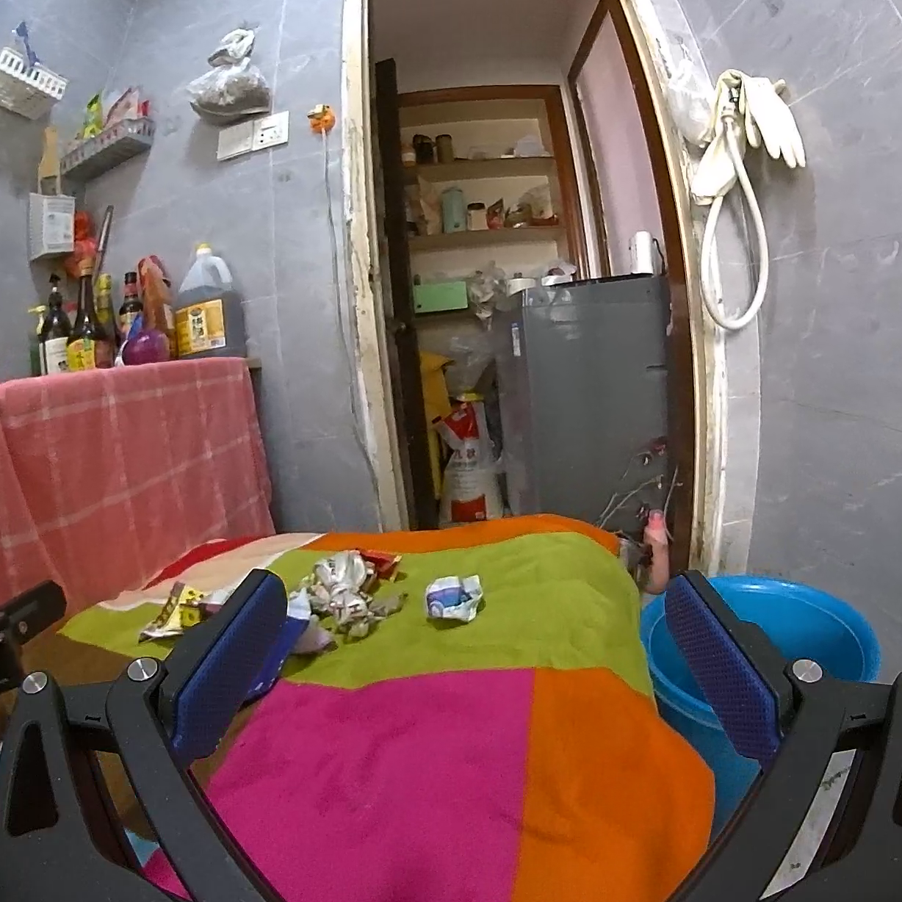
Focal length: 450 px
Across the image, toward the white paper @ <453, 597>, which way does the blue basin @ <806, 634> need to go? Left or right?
Left
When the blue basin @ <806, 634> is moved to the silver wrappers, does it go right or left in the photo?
Left
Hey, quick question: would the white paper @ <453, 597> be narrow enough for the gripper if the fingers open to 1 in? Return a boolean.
False
